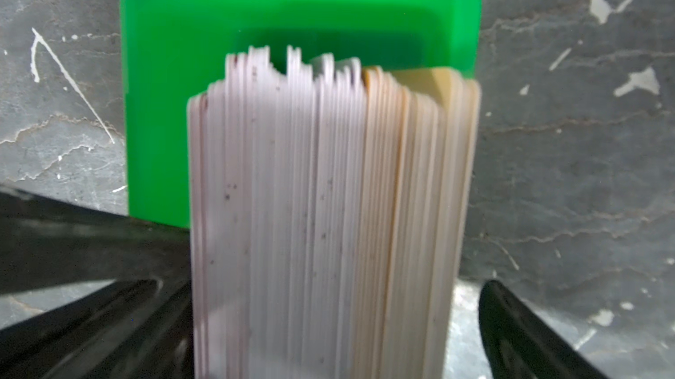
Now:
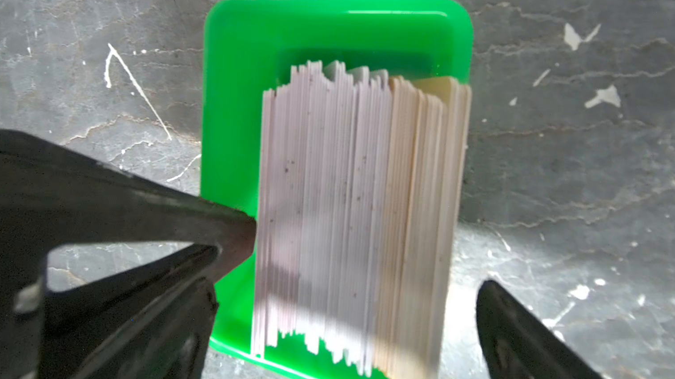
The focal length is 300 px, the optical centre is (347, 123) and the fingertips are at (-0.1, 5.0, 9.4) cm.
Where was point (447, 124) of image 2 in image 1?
[445, 136]
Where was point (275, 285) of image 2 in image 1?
[219, 344]
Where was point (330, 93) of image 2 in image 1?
[280, 92]
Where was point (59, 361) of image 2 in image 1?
out of view
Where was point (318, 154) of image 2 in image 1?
[267, 177]
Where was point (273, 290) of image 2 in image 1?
[217, 351]
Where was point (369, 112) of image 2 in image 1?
[335, 119]
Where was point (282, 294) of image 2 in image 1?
[228, 357]
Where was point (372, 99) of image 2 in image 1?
[338, 100]
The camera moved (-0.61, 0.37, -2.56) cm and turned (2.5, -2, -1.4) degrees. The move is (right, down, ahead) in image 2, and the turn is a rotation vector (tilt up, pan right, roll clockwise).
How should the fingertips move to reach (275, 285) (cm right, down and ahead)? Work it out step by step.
In image 1: (219, 344)
Lens distortion: small
With the camera's turn undone = (219, 344) rotated by (-2.5, 2, 1.4) degrees = (222, 358)
Shift in y = 358 − 285 = 73 px
Pixels from centre = 358 − 123 = 235 px
Depth = (focal length × move down − pixels from centre × move ahead) ÷ shift = (300 × 0.37 − 235 × (-2.56)) ÷ 73 = (111 − (-601.6)) ÷ 73 = 712.6 ÷ 73 = 9.8 cm
Right of the camera ≈ -2.3 cm
Down from the camera ≈ 4.9 cm
From the fingertips = (right, down, depth) − fingertips = (-2.3, 4.9, 9.8) − (-0.1, 5.0, 9.4) = (-2.2, -0.1, 0.4) cm
Is that point where the fingertips would close? maybe
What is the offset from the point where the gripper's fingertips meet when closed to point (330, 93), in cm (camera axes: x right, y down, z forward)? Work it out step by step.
In image 1: (280, 92)
Lens distortion: small
With the camera's turn undone = (280, 92) rotated by (-2.5, 2, 1.4) degrees = (292, 104)
Shift in x = 292 − 330 = -38 px
Pixels from centre = 292 − 347 = -55 px
Depth = (focal length × move right − pixels from centre × move ahead) ÷ shift = (300 × (-0.61) − (-55) × (-2.56)) ÷ (-38) = (-183 − 140.8) ÷ (-38) = -323.8 ÷ (-38) = 8.5 cm
Right of the camera = (x − centre x) × depth ÷ focal length = (330 − 347) × 8.5 ÷ 300 = -0.5 cm
Down from the camera = (y − centre y) × depth ÷ focal length = (93 − 123) × 8.5 ÷ 300 = -0.8 cm
From the fingertips = (right, down, depth) − fingertips = (-0.5, -0.8, 8.5) − (-0.1, 5.0, 9.4) = (-0.4, -5.8, -0.9) cm
Is that point where the fingertips would close? no
